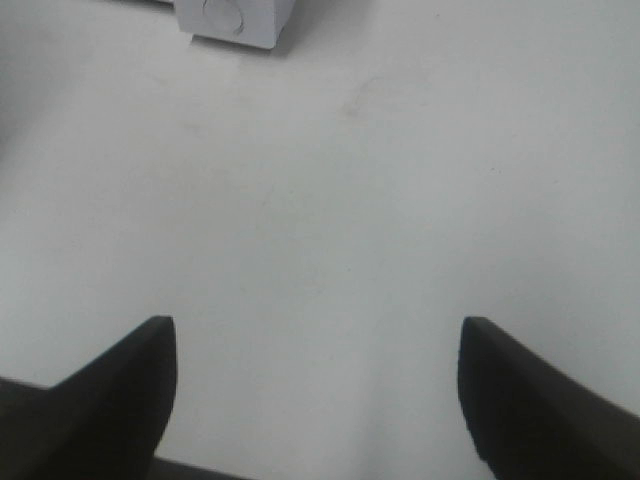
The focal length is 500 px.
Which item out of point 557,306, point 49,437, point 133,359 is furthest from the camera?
point 557,306

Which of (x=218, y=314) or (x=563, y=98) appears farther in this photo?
(x=563, y=98)

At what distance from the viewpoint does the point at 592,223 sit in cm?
40.9

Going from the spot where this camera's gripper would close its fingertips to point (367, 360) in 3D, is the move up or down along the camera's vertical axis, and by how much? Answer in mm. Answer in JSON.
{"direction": "down", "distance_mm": 65}

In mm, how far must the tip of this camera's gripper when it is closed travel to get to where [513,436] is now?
45

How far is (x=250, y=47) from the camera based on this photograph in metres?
0.491

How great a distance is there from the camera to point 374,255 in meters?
0.385

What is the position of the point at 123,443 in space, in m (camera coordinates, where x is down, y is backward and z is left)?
(0.039, -0.089, 0.035)

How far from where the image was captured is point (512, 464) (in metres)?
0.096

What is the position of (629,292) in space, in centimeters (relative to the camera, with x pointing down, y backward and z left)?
(5.4, -38.1, -23.3)

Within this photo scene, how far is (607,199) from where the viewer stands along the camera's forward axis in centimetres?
42.2

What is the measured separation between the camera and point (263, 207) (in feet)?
1.323

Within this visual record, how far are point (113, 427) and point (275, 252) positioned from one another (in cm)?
30.1

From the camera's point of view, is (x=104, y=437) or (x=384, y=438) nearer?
(x=104, y=437)

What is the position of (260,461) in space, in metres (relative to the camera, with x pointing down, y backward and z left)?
(0.151, -0.315, 0.038)

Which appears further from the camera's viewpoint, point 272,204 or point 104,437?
point 272,204

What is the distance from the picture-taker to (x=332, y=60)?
19.17 inches

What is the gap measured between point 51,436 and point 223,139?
383mm

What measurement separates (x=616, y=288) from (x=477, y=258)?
4.13 inches

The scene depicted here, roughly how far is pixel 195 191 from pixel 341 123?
14.3 centimetres

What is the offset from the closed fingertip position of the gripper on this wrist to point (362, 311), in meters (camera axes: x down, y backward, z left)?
(0.035, -0.243, -0.030)

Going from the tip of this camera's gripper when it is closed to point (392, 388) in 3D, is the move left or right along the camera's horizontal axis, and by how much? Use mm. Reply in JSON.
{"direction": "right", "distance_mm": 48}

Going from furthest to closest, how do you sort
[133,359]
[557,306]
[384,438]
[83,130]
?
[83,130] > [557,306] > [384,438] > [133,359]

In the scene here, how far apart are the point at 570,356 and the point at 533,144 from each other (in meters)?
0.188

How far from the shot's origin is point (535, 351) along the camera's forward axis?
35.4 centimetres

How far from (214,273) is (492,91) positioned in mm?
309

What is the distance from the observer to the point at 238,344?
0.349m
